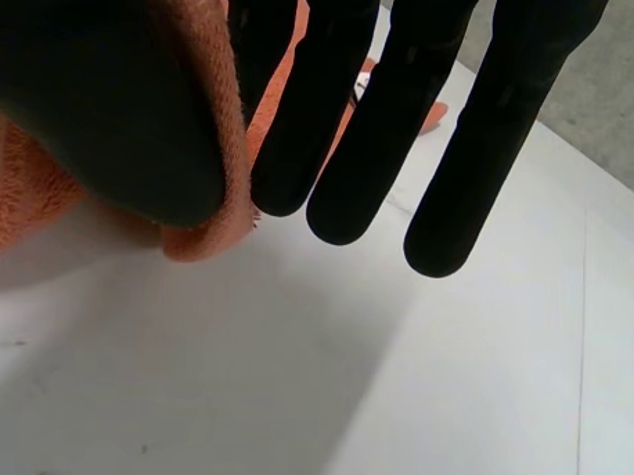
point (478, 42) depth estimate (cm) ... 59.7
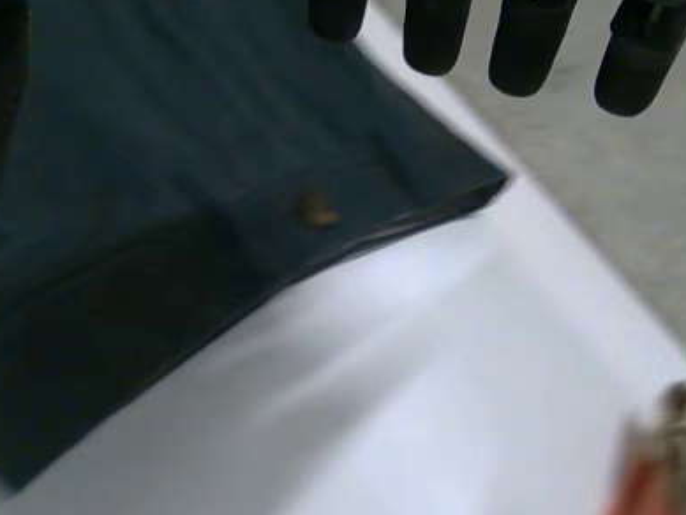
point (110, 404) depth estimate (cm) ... 19.5
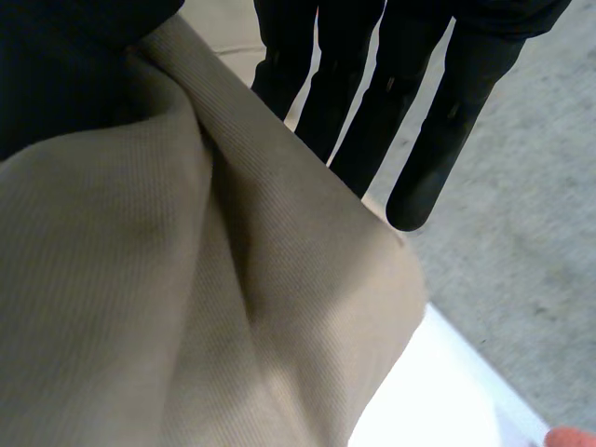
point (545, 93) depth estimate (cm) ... 52.0
